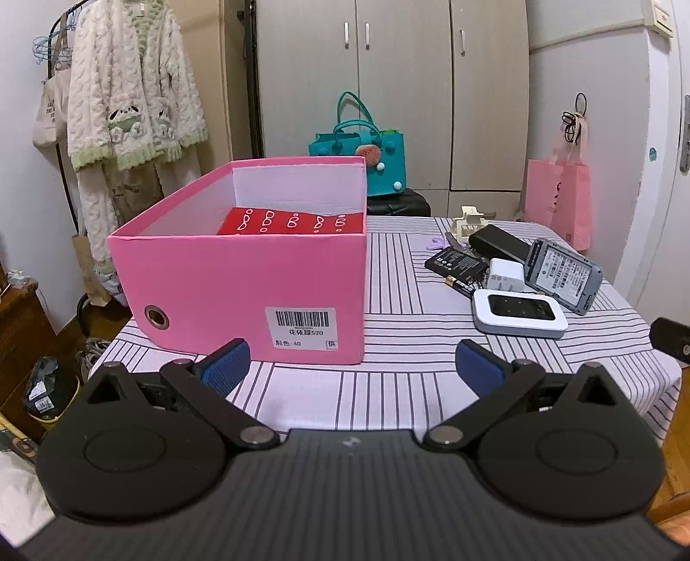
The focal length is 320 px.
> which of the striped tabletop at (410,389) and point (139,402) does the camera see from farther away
the striped tabletop at (410,389)
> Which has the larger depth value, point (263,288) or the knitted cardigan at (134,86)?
the knitted cardigan at (134,86)
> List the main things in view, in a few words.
Box, table, bags, cardigan, cabinet, small electronics, gripper
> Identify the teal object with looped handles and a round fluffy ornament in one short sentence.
It is a handbag.
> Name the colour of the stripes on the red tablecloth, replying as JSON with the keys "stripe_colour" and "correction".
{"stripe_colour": "black", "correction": "The tablecloth is white, not red."}
